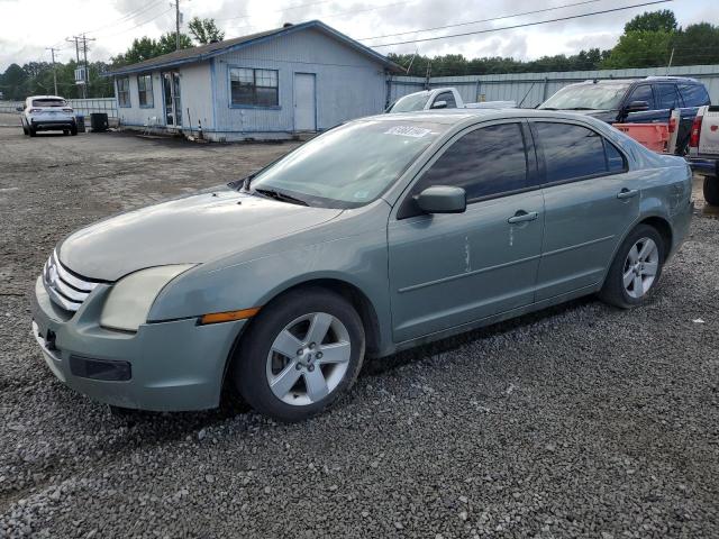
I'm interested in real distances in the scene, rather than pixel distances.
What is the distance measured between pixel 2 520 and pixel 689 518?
9.08 ft

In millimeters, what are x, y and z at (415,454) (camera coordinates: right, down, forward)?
(266, 885, 2770)

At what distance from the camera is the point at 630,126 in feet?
32.8

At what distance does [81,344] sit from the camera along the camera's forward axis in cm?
265

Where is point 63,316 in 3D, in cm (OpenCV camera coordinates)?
(-145, 23, 283)

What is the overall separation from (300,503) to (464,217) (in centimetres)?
188

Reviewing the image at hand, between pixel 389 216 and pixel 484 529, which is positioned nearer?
pixel 484 529

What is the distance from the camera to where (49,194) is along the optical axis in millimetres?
10242

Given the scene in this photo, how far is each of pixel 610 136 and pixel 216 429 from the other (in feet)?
11.6

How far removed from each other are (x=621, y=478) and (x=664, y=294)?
295 centimetres

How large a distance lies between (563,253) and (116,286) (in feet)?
9.44

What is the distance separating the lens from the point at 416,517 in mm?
2355

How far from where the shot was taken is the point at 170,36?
71.6m

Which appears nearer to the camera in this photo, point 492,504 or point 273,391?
point 492,504

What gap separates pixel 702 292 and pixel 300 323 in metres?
3.94

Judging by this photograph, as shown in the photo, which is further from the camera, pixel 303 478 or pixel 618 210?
pixel 618 210

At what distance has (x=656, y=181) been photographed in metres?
4.58

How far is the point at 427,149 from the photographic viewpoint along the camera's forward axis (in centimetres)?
345

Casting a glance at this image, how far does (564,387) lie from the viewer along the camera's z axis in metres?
3.43

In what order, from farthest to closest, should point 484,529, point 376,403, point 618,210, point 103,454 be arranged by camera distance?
point 618,210 > point 376,403 > point 103,454 > point 484,529

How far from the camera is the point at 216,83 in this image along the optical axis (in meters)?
21.2

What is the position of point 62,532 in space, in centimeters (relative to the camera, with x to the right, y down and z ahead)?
(-116, 103, 225)

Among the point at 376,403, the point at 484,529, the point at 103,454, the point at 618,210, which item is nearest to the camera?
the point at 484,529
